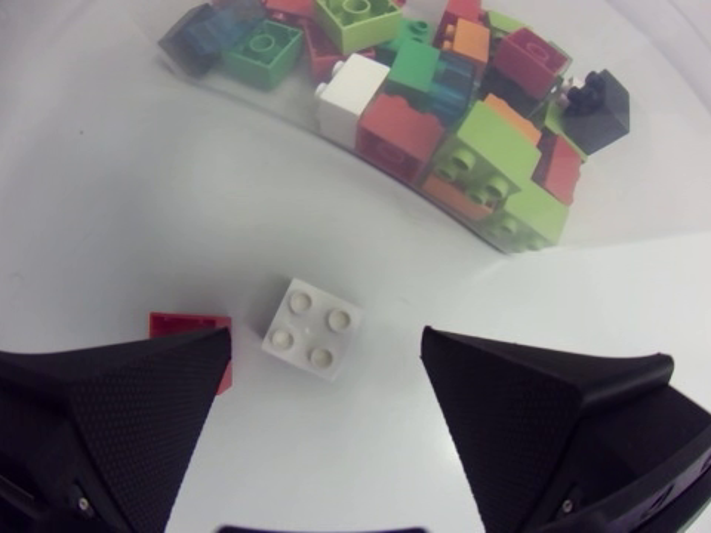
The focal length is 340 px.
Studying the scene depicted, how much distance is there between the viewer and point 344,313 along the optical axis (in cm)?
12.7

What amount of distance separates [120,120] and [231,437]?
18.8 centimetres

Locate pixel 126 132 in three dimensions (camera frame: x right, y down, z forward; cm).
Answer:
(-13.2, -7.7, 15.1)

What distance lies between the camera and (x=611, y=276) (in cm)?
16.4

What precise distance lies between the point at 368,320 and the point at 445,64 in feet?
0.356

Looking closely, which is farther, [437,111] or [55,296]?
[55,296]

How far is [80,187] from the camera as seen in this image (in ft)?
0.472

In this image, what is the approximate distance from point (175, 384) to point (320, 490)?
0.105 metres

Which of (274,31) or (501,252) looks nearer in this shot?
(274,31)

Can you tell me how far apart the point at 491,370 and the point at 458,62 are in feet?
0.234

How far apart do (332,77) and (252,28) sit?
0.110 feet

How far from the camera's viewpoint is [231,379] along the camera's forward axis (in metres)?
0.135

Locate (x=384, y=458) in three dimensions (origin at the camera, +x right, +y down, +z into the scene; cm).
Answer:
(1.5, 9.0, 13.9)

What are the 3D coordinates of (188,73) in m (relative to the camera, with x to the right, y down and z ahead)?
(-0.090, -0.105, 0.145)

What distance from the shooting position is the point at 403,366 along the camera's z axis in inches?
5.77

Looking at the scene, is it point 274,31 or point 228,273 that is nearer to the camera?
point 274,31

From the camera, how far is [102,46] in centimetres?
15.9

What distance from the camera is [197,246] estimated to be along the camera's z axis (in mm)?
146

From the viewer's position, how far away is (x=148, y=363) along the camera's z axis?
59 mm

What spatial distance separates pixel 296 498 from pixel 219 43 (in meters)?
0.205

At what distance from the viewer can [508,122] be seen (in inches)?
3.00
